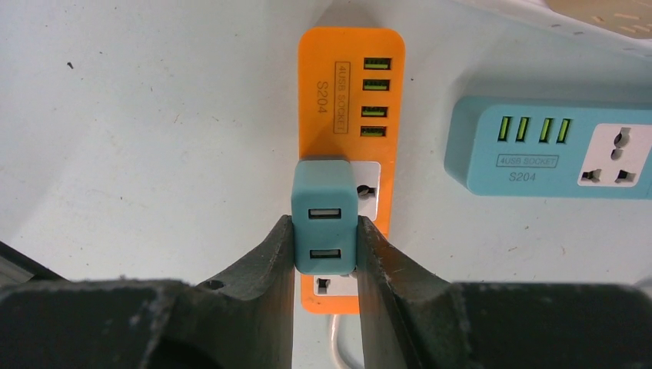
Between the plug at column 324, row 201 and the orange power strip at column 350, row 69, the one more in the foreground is the plug.
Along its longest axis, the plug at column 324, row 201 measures five centimetres.
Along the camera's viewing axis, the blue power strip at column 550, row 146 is seventeen centimetres out.
